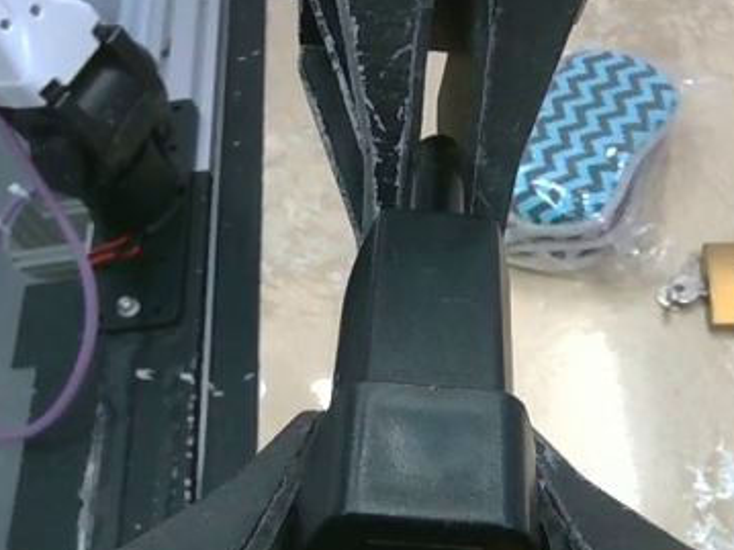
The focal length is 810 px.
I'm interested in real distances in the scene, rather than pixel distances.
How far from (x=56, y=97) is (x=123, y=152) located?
53 mm

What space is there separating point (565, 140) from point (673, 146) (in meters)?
0.10

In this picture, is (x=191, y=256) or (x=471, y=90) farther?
(x=191, y=256)

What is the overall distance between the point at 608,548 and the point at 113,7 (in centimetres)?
74.4

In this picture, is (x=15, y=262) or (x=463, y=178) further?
(x=15, y=262)

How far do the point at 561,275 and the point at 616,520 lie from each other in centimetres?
43.4

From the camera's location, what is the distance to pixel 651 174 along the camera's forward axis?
1.761 ft

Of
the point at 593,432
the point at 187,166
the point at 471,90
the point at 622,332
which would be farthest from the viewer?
the point at 187,166

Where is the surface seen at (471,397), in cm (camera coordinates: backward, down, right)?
(-8.2, 1.3, 1.1)

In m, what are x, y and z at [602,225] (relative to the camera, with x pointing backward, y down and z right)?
(-0.468, -0.029, 0.139)

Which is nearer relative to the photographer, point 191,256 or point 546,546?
point 546,546

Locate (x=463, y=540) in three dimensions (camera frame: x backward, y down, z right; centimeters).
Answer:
(-7.3, 2.5, 0.9)

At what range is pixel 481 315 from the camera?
93 millimetres

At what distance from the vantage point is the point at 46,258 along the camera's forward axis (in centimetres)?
58.6

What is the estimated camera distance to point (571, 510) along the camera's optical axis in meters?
0.09

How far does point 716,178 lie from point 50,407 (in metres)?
0.46

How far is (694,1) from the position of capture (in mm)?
616

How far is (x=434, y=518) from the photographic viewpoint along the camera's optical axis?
7.2 centimetres

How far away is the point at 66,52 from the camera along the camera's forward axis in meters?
0.46

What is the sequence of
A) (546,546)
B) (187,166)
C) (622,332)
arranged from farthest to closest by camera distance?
(187,166), (622,332), (546,546)

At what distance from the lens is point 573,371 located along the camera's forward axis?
18.63 inches

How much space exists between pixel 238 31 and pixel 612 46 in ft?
1.00

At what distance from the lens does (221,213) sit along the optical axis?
592 mm
